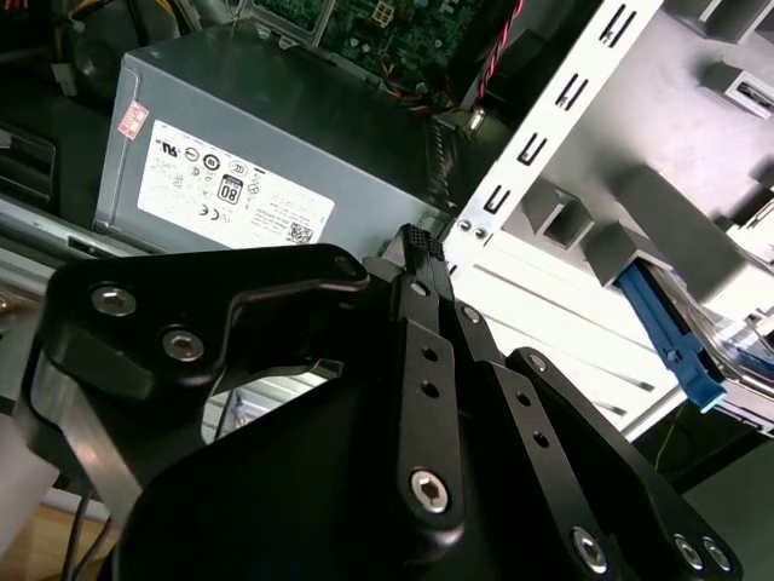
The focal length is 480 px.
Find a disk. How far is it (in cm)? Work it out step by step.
Pixel: (668, 343)
Edges: (655, 348), (686, 327)
Size in pixels = √((686 − 655)² + (348 − 327)²) = 37 px
True size ≈ 2.1 cm
Depth = focal length × true size / size in pixels = 480 × 2.1 / 37 = 27.2 cm
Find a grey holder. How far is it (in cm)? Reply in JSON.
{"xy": [677, 230], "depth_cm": 27.8}
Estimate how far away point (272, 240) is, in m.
0.213
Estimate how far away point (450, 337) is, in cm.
12.2
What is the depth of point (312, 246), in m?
0.117
